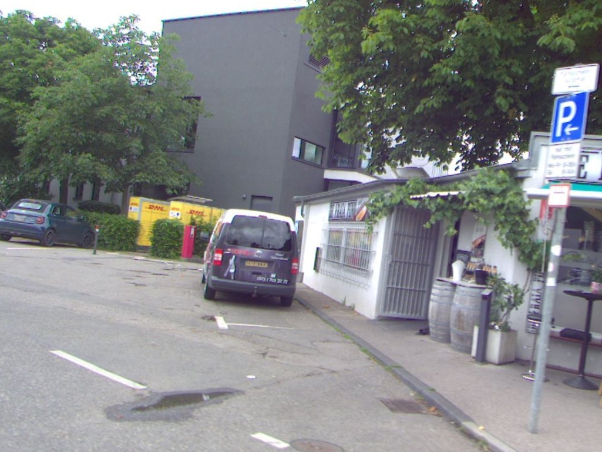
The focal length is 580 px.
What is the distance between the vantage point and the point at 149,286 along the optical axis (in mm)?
13037

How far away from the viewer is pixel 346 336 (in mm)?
9004

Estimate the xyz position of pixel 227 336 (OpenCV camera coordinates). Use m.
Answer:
(-0.99, 1.49, 8.34)

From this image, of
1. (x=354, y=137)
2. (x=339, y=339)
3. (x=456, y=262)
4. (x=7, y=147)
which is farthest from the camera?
(x=7, y=147)

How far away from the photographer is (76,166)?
80.9 feet

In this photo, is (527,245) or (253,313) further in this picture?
(253,313)

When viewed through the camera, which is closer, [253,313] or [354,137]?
[253,313]

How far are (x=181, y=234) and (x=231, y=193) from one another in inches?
287

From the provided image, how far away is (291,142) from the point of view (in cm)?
2792

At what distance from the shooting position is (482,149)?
610 inches

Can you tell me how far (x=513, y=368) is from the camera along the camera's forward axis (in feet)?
24.5

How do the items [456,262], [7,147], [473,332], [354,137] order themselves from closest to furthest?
[473,332] < [456,262] < [354,137] < [7,147]

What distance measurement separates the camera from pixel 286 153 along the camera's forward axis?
27.8 m

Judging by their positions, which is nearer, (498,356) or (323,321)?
(498,356)

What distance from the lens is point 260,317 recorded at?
10315 millimetres

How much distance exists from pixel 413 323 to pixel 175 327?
4.30 m

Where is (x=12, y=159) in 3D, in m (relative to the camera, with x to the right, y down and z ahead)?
(-14.69, -3.25, 33.36)

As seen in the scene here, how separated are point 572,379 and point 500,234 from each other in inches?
96.7

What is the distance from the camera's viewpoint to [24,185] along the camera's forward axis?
97.9 feet

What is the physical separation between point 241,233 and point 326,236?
142 inches

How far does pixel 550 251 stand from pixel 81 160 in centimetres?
1926

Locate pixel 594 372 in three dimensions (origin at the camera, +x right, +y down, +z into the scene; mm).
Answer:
(4068, 1962, 7456)

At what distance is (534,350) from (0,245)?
17.4m
